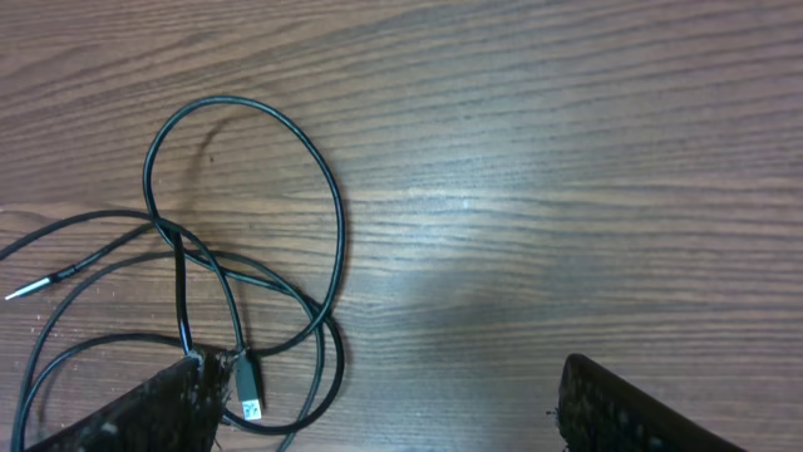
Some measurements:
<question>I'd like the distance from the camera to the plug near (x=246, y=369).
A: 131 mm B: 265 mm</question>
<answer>B</answer>
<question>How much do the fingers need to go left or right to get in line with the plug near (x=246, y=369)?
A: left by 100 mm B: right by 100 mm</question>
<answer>A</answer>
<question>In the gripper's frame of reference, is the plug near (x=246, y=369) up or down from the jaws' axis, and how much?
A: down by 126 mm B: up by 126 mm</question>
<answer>A</answer>
